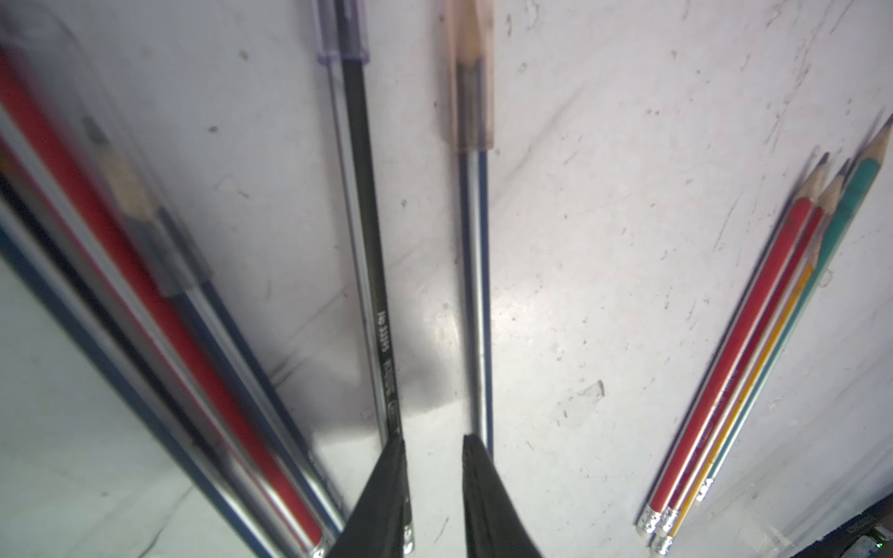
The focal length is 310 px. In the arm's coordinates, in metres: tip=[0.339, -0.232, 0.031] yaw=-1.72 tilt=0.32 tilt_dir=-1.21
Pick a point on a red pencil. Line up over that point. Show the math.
Red pencil: at (783, 245)
Where the gripper would land: (430, 421)
Offset right in the image: about 0.148 m
Offset up in the image: about 0.047 m
Image right, in the arm's axes = (cos(yaw), sin(yaw)) = (cos(-1.72), sin(-1.72)) = (-0.149, -0.989)
Image up, in the arm's axes = (-sin(yaw), cos(yaw)) = (0.989, -0.149)
Move = offset right * image right + offset up * image up = 0.148 * (-0.149, -0.989) + 0.047 * (0.989, -0.149) = (0.024, -0.153) m
New position = tip + move = (0.339, -0.232) + (0.024, -0.153) = (0.363, -0.385) m
Distance to move = sqrt(0.024^2 + (-0.153)^2) = 0.155 m
Lined up before the move (within 0.02 m)? 0.155 >= 0.02, so no
